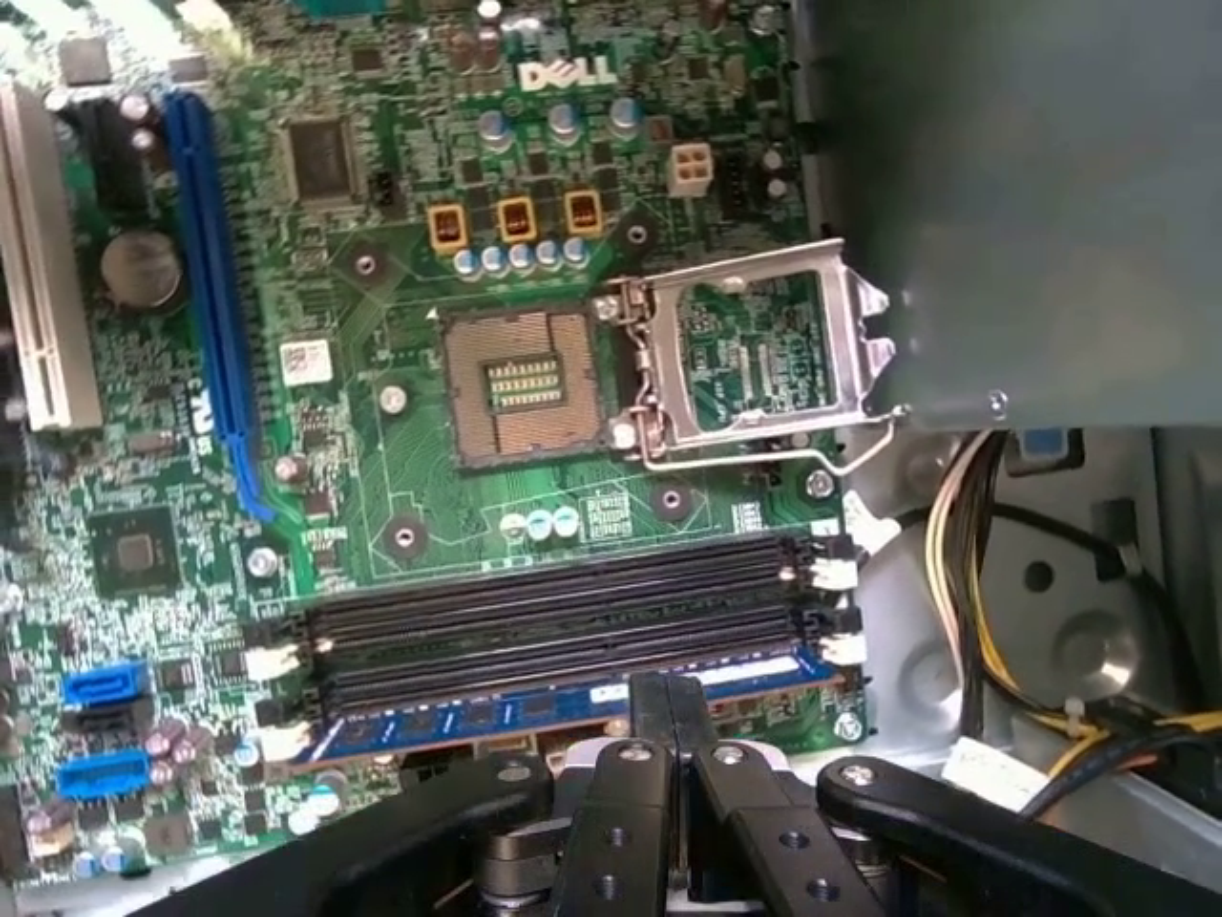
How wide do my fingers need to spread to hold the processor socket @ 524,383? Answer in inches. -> Roughly 1.6 inches
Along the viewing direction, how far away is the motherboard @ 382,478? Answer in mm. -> Roughly 208 millimetres
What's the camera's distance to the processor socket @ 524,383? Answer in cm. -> Roughly 21.0 centimetres
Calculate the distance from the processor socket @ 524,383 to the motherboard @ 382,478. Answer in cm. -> Roughly 4.7 centimetres
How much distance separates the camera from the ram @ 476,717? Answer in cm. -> Roughly 18.9 centimetres
